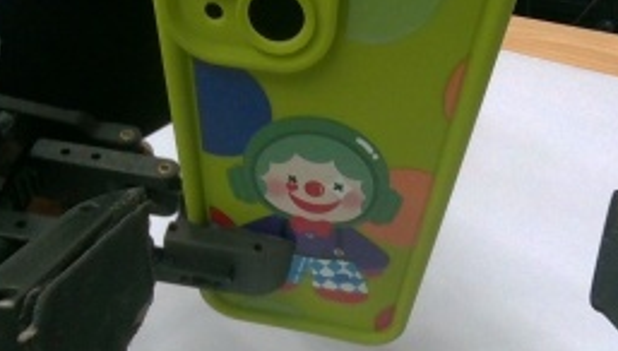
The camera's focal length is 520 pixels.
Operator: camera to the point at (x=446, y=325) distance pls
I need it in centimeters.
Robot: It's 27.7 centimeters away.
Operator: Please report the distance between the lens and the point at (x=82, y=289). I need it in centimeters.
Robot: I'd say 6.9 centimeters.
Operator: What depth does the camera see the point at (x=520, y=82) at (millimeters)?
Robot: Roughly 432 millimeters.
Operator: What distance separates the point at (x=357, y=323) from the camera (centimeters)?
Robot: It's about 18.2 centimeters away.
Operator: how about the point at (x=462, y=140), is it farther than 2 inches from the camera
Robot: Yes
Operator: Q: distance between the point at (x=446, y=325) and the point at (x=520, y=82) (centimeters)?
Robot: Close to 24.3 centimeters.
